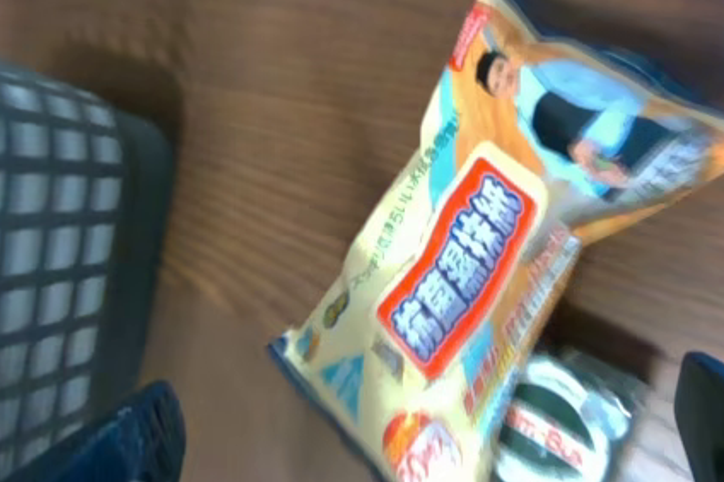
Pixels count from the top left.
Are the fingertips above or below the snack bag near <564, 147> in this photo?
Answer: Below.
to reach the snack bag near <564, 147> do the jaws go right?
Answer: Yes.
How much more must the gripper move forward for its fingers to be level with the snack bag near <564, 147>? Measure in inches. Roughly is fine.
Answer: 4 inches.
